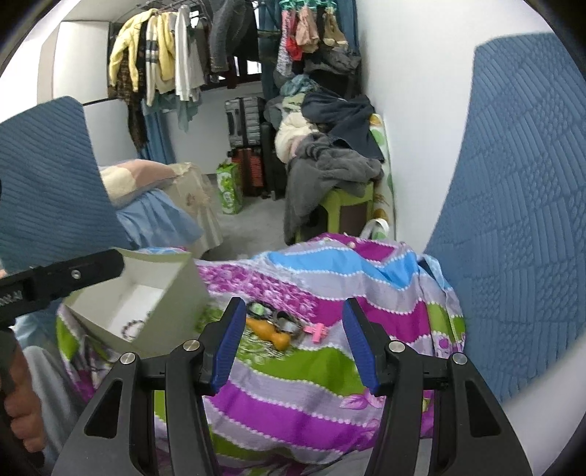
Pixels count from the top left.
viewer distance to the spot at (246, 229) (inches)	58.0
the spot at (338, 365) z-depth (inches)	10.9
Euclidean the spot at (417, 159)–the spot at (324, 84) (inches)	43.1
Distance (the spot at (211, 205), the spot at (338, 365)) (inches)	36.7
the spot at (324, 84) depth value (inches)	49.8
